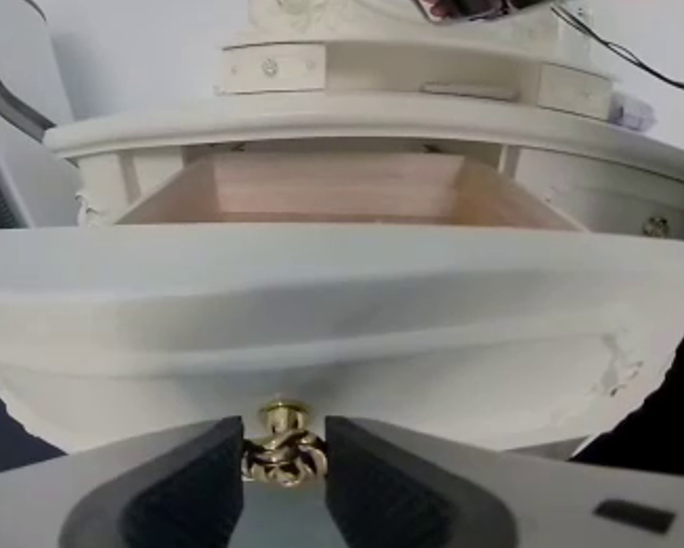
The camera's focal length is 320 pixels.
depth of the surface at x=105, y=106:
0.557 m
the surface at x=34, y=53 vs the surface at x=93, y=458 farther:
The surface at x=34, y=53
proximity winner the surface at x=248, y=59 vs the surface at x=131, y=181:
The surface at x=131, y=181
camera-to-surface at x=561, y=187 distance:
0.311 m
